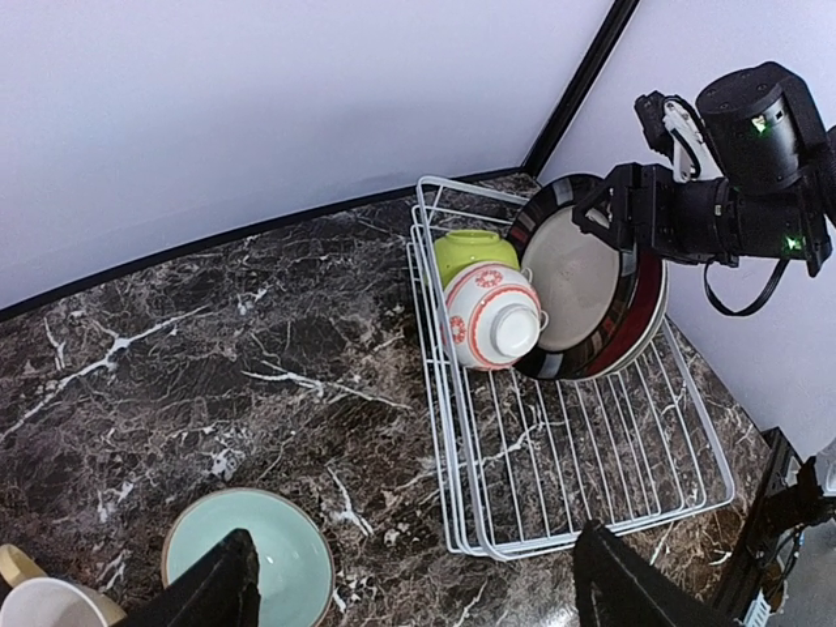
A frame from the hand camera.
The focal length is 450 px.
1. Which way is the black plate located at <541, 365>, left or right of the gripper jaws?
That's right.
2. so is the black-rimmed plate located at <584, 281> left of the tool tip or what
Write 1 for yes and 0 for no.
0
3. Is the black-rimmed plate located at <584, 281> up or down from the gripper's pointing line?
Move the gripper down.
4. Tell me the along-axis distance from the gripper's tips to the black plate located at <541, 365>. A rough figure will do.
Around 33 cm to go.
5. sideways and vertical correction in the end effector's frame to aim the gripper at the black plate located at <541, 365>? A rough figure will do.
Shift 13 cm to the right and 14 cm down.
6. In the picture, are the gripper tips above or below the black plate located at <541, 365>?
The gripper tips appear below the black plate located at <541, 365> in the picture.
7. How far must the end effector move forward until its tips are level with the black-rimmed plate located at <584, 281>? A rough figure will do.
34 cm along the approach axis.
